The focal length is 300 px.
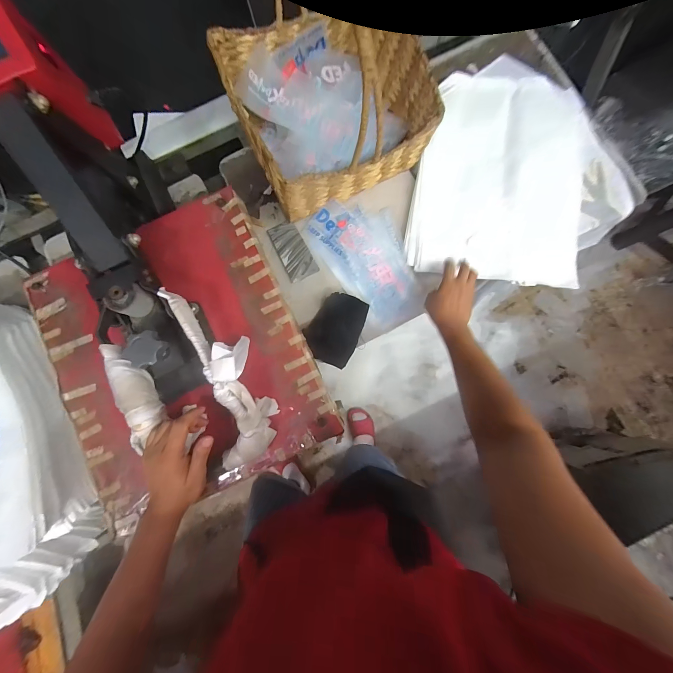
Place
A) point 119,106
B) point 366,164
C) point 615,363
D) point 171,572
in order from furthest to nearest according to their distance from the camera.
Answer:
point 615,363
point 171,572
point 119,106
point 366,164

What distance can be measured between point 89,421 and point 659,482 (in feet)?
5.085

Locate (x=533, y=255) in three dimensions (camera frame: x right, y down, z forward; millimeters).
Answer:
(438, -179, 656)

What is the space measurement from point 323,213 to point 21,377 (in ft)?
2.227

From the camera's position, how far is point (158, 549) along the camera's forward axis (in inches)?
14.50

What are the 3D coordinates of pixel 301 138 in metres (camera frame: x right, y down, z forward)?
(-0.076, -0.431, 0.643)

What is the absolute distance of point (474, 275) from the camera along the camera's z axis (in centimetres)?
57.1

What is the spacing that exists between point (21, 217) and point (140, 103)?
1.343 feet

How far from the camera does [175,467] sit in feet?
1.258

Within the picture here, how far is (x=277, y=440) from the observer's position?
0.482 m

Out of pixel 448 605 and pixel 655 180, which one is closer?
pixel 448 605

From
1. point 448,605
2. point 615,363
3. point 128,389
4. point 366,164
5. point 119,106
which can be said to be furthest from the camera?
point 615,363

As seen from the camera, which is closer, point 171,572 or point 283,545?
point 283,545

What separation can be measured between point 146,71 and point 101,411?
2.461 feet

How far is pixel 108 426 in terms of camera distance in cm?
48.6

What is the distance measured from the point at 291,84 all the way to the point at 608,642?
0.896 meters

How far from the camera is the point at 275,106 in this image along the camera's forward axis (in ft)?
2.082

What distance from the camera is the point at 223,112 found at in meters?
0.723

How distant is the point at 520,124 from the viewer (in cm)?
68.8

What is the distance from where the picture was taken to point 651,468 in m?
0.980

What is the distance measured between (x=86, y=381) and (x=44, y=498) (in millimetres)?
227

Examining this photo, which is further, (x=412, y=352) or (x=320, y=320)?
(x=412, y=352)

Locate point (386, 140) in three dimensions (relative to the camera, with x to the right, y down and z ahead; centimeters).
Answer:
(10.5, -41.5, 62.6)
